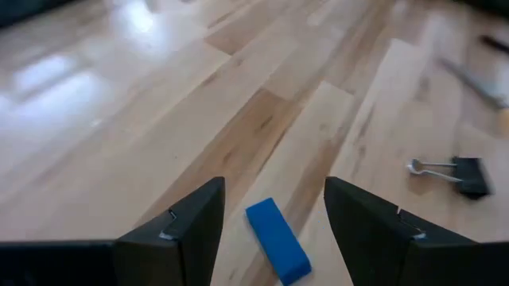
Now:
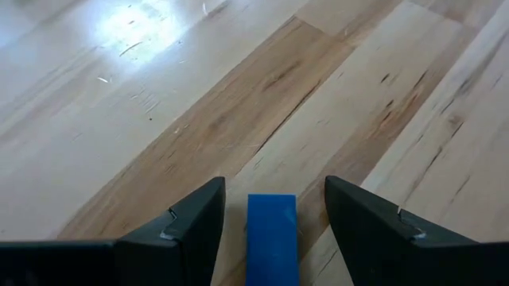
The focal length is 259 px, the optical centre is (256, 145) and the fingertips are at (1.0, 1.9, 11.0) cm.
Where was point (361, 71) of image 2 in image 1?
[308, 123]
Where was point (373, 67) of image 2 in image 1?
[314, 120]
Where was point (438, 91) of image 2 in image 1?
[350, 134]
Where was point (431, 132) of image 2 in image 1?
[351, 157]
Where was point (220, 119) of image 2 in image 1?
[229, 154]
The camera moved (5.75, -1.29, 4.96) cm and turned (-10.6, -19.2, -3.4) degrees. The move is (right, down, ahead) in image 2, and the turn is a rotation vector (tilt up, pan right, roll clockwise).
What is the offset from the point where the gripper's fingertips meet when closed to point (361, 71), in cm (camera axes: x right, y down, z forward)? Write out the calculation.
Match in image 1: (308, 123)
Lens distortion: small
Corrected for the turn = (308, 123) rotated by (10.6, 19.2, 3.4) degrees = (416, 73)
Parallax in x = 416 - 361 = 55 px
Pixels from centre = 416 - 256 = 160 px
Depth = (focal length × move right - pixels from centre × move ahead) / parallax = (259 × 5.75 - 160 × 4.96) / 55 = (1489.25 - 793.6) / 55 = 695.65 / 55 = 12.6 cm
Right of the camera = (x - centre x) × depth / focal length = (361 - 256) × 12.6 / 259 = 5.1 cm
Down from the camera = (y - centre y) × depth / focal length = (71 - 145) × 12.6 / 259 = -3.6 cm
From the fingertips = (right, down, depth) - fingertips = (5.1, -3.6, 12.6) - (1.0, 1.9, 11.0) = (4.1, -5.5, 1.6) cm
If I closed now, would that point be between the fingertips? no
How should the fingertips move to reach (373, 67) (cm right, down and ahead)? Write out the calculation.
Match in image 1: (314, 120)
Lens distortion: small
Corrected for the turn = (314, 120) rotated by (10.6, 19.2, 3.4) degrees = (425, 69)
Parallax in x = 425 - 373 = 52 px
Pixels from centre = 425 - 256 = 169 px
Depth = (focal length × move right - pixels from centre × move ahead) / parallax = (259 × 5.75 - 169 × 4.96) / 52 = (1489.25 - 838.24) / 52 = 651.01 / 52 = 12.5 cm
Right of the camera = (x - centre x) × depth / focal length = (373 - 256) × 12.5 / 259 = 5.6 cm
Down from the camera = (y - centre y) × depth / focal length = (67 - 145) × 12.5 / 259 = -3.8 cm
From the fingertips = (right, down, depth) - fingertips = (5.6, -3.8, 12.5) - (1.0, 1.9, 11.0) = (4.6, -5.7, 1.5) cm
If I closed now, would that point be between the fingertips? no
